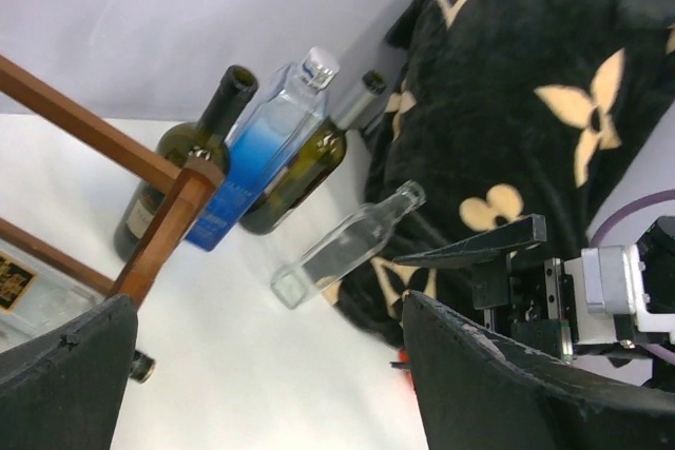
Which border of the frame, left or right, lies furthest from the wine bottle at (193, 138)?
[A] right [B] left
[A]
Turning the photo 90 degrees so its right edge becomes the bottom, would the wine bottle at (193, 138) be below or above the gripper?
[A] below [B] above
[B]
